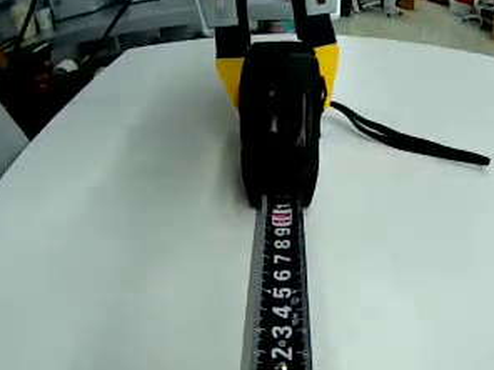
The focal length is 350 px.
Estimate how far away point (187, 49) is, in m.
0.45
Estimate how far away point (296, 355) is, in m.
0.13
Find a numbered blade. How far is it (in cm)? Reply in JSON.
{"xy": [282, 364], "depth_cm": 13.0}
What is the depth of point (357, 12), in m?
3.56
